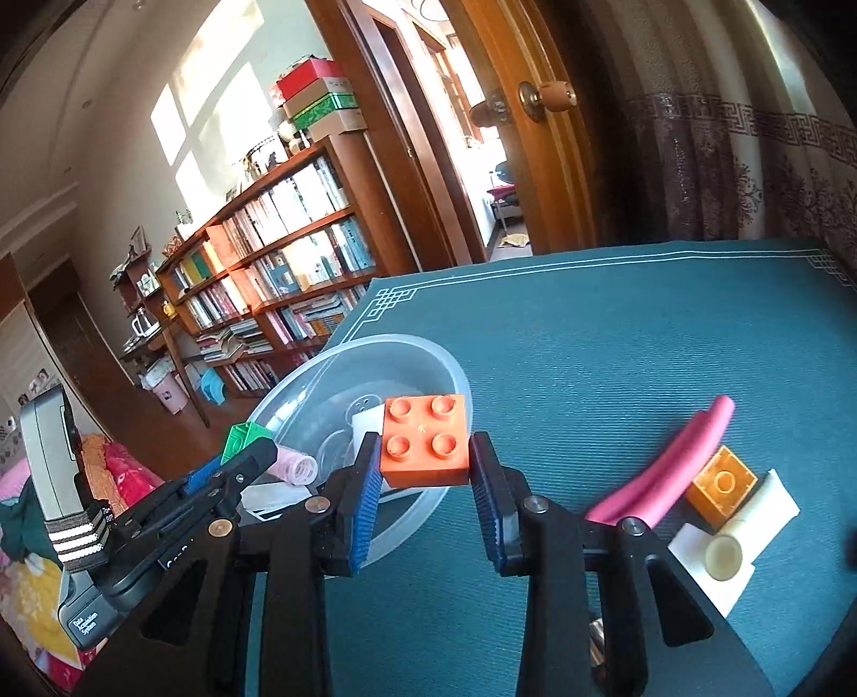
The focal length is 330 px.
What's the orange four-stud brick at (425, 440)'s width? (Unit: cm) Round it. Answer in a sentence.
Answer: For the orange four-stud brick at (425, 440), the width is 3 cm.
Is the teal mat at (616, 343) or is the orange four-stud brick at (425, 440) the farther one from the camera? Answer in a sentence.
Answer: In this photo, of the teal mat at (616, 343) and the orange four-stud brick at (425, 440), the more distant one is the teal mat.
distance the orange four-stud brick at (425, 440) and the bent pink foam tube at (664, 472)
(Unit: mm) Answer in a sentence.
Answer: The straight-line distance between the orange four-stud brick at (425, 440) and the bent pink foam tube at (664, 472) is 128 mm.
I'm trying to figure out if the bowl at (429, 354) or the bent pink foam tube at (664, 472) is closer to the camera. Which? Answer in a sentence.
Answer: Comparing the bowl at (429, 354) with the bent pink foam tube at (664, 472), the nearer to the camera is the bent pink foam tube.
